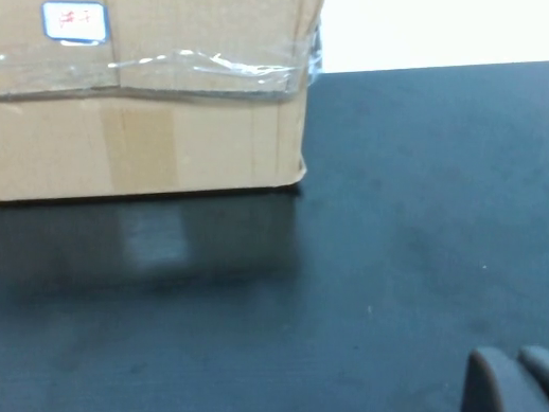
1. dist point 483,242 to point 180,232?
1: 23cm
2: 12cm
1
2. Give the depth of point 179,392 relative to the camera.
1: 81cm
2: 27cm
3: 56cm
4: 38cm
4
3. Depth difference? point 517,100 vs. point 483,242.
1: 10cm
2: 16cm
2
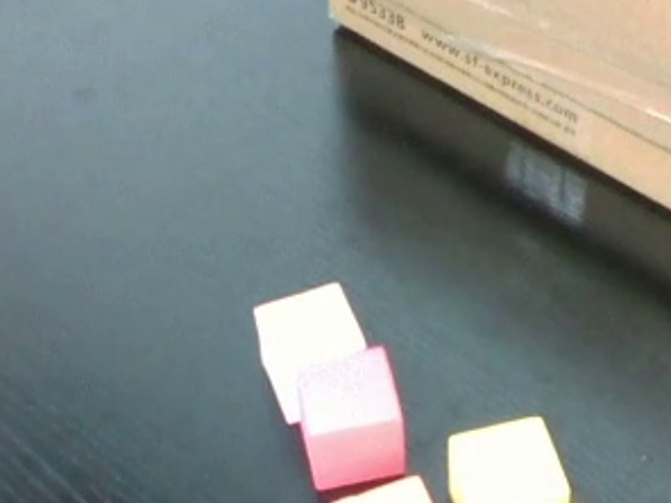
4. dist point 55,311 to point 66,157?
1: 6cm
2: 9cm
2
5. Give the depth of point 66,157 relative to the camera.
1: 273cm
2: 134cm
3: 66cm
3
